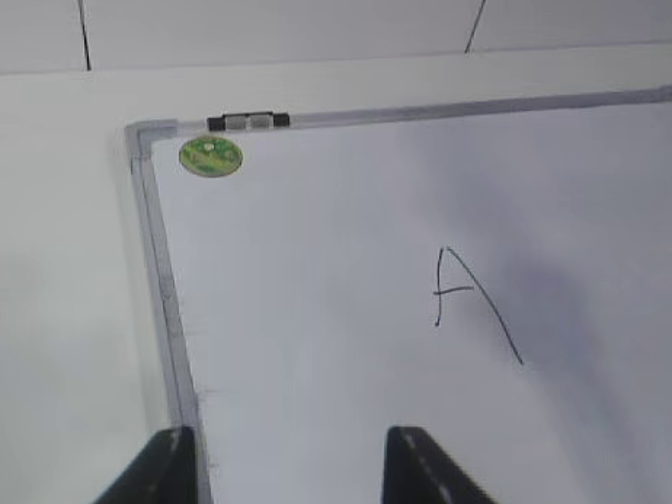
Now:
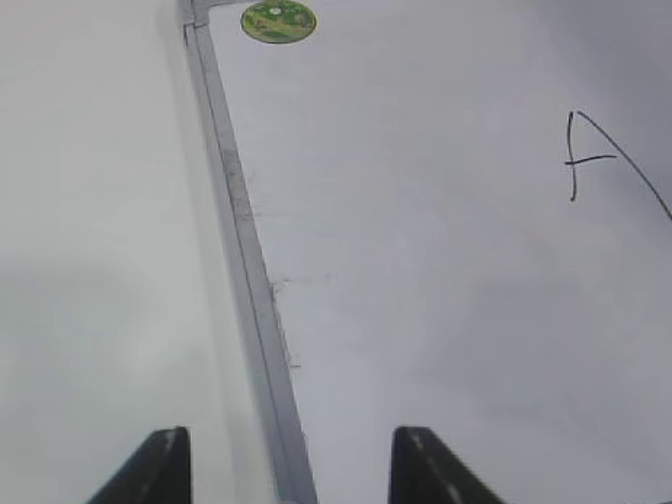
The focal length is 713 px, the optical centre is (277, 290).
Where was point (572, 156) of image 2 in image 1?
[439, 287]
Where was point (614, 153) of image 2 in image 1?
[472, 285]
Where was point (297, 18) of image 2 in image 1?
[226, 154]
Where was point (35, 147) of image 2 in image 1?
[2, 267]
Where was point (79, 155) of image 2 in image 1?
[39, 274]
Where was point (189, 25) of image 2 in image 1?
[135, 158]
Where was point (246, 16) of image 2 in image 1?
[183, 151]
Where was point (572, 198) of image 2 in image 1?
[436, 324]
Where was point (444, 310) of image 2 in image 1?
[332, 418]
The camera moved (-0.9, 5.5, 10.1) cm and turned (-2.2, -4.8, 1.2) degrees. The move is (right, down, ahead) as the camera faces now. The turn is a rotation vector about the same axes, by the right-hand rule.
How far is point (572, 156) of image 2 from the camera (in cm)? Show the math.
Same point in image 1: (439, 287)
Lens distortion: small
Corrected for the turn = (439, 287) rotated by (2.2, 4.8, -1.2) degrees = (503, 255)
Parallax in y = 255 − 156 = 99 px
Pixels from centre = 255 − 290 = -35 px
Depth = (focal length × move down − pixels from centre × move ahead) / parallax = (713 × 5.5 − (-35) × 10.1) / 99 = (3921.5 − (-353.5)) / 99 = 4275 / 99 = 43.2 cm
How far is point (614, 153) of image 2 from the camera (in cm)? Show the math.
Same point in image 1: (472, 285)
Lens distortion: small
Corrected for the turn = (472, 285) rotated by (2.2, 4.8, -1.2) degrees = (538, 252)
Parallax in y = 252 − 153 = 99 px
Pixels from centre = 252 − 290 = -38 px
Depth = (focal length × move down − pixels from centre × move ahead) / parallax = (713 × 5.5 − (-38) × 10.1) / 99 = (3921.5 − (-383.8)) / 99 = 4305.3 / 99 = 43.5 cm
